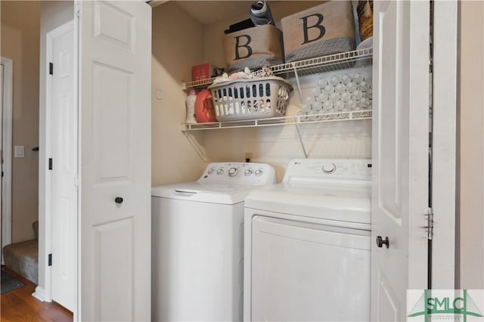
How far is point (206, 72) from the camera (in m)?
2.256
